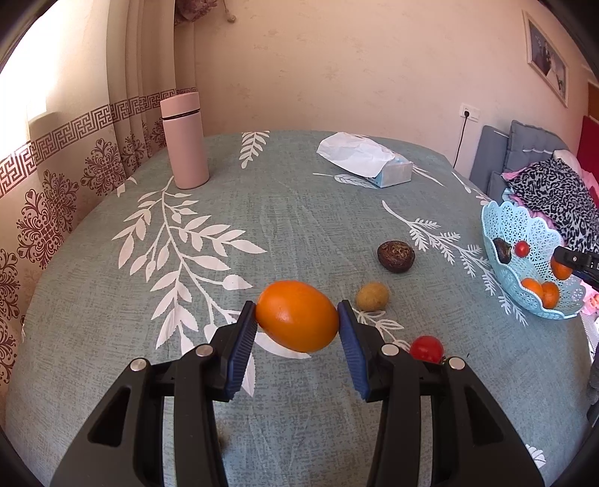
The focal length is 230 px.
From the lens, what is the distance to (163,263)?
0.223 m

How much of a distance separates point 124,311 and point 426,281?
0.309 meters

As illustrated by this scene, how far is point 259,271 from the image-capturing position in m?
0.223

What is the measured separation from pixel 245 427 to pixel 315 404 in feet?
0.165

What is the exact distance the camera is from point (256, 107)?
0.918 meters

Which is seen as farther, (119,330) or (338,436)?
(119,330)

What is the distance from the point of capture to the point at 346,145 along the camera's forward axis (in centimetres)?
35.4

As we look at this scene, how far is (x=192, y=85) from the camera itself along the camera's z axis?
0.754 meters

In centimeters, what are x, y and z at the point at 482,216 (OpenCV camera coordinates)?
(24.4, -4.1, 22.8)

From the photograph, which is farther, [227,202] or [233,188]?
[233,188]

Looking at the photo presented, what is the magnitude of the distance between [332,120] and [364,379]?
1.149 m

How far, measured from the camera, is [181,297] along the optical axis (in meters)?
0.193

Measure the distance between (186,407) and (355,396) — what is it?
5.08 inches

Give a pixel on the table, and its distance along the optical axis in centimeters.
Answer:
(299, 209), 30.3 centimeters

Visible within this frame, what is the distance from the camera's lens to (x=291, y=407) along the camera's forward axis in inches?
5.05

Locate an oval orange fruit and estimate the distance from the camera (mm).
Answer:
[297,315], 101 mm

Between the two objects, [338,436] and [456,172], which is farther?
[456,172]

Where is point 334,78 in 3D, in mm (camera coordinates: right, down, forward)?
(176, -785, 853)

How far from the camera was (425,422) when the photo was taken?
0.359ft
